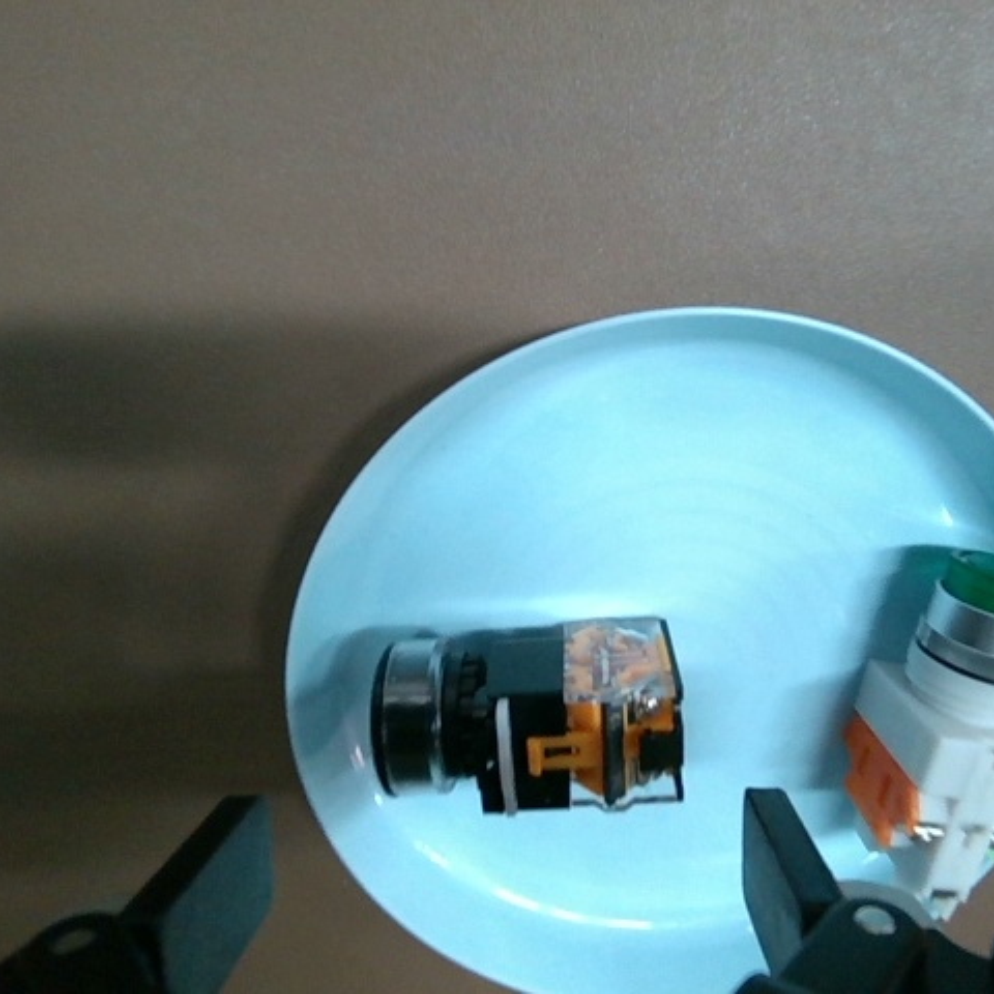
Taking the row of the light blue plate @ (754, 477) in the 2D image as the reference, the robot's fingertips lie below it.
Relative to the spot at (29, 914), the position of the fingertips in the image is higher.
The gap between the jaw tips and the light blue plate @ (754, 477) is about 0.09 m.
